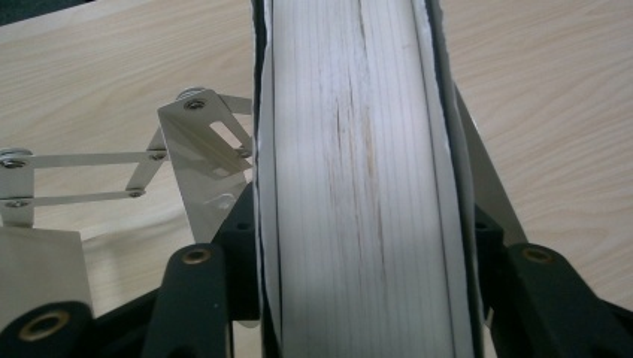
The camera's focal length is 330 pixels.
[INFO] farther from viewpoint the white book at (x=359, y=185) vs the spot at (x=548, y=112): The spot at (x=548, y=112).
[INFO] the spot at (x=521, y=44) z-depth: 0.306 m.
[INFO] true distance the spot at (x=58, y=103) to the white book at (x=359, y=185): 0.350 m.
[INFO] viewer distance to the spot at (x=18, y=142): 0.293 m.
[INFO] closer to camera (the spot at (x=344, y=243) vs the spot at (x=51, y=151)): The spot at (x=344, y=243).
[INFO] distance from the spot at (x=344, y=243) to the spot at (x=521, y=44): 0.337 m.
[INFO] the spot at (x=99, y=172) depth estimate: 0.286 m.
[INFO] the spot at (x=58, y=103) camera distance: 0.301 m.
